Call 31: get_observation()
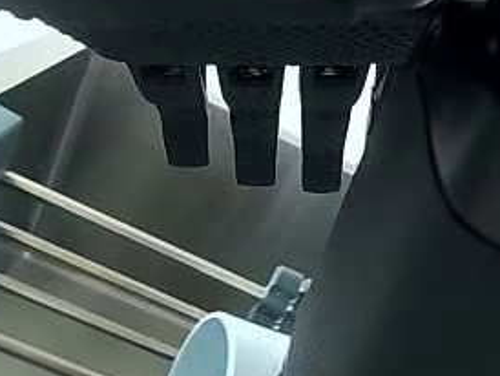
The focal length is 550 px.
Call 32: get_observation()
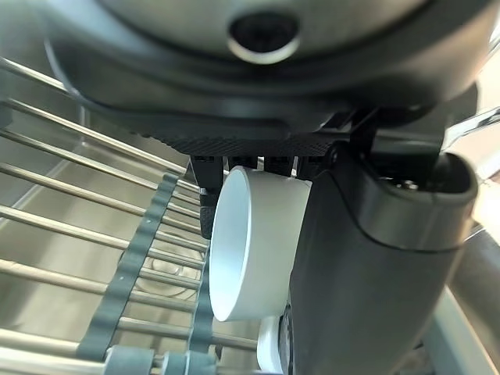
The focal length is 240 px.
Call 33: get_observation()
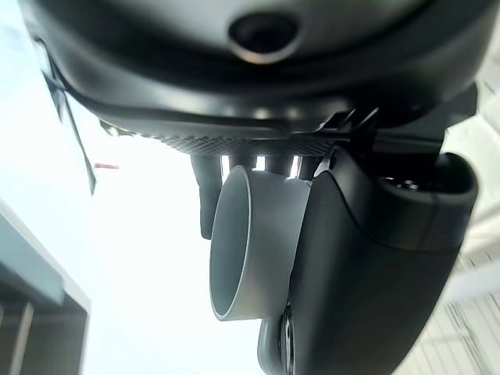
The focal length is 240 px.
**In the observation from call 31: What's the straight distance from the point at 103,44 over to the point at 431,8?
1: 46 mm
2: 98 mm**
1: 46 mm

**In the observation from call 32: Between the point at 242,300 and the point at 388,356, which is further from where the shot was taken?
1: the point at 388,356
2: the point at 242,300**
2: the point at 242,300

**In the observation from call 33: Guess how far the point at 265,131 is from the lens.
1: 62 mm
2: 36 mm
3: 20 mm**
1: 62 mm

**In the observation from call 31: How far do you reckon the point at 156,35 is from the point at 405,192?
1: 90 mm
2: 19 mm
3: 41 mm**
3: 41 mm

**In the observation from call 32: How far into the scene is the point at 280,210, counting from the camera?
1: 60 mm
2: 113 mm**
2: 113 mm

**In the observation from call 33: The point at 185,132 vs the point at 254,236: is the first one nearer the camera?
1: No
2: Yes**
2: Yes

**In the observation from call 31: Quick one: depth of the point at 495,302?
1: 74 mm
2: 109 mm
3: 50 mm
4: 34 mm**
1: 74 mm

